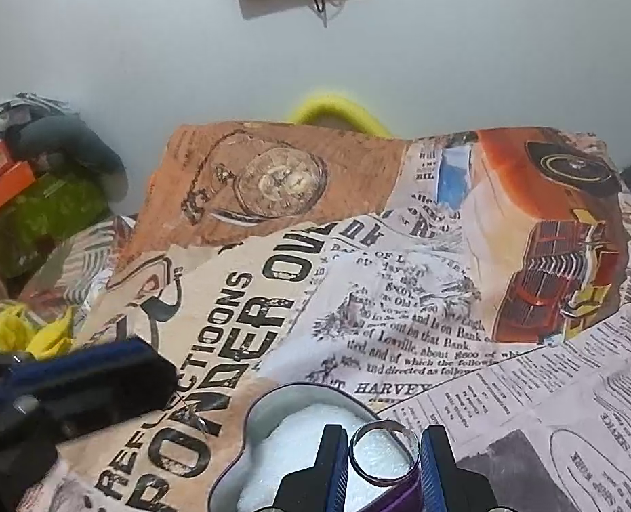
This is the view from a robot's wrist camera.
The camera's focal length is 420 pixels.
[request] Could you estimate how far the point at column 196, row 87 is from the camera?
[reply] 1.383m
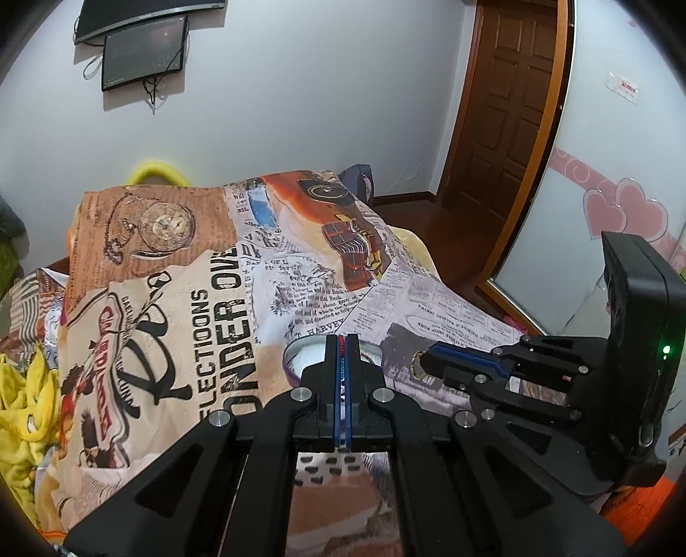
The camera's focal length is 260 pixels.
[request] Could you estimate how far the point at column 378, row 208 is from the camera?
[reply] 1.936m
